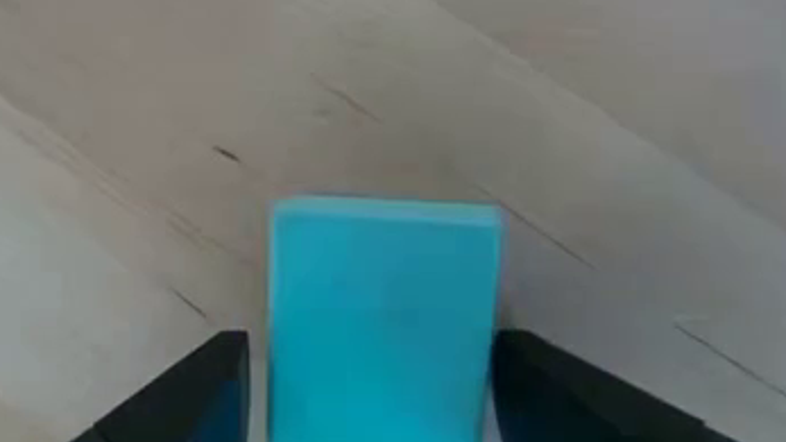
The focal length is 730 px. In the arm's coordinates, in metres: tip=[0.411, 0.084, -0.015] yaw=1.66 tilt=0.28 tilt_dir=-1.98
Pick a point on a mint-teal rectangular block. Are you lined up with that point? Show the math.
Mint-teal rectangular block: at (374, 393)
Where the gripper would land: (375, 365)
Error right in the picture ≈ 0.002 m
Error up in the picture ≈ 0.002 m
Picture right, in the arm's axes = (cos(yaw), sin(yaw)) = (cos(1.66), sin(1.66)) = (-0.089, 0.996)
Picture up, in the arm's axes = (-sin(yaw), cos(yaw)) = (-0.996, -0.089)
Move = error right · picture right + error up · picture up = 0.002 · (-0.089, 0.996) + 0.002 · (-0.996, -0.089) = (-0.002, 0.002) m
Target = tip + move = (0.411, 0.084) + (-0.002, 0.002) = (0.409, 0.086) m
Length of the move = √((-0.002)² + 0.002²) = 0.003 m
Lined up (within 0.02 m)? 0.003 < 0.02, so yes
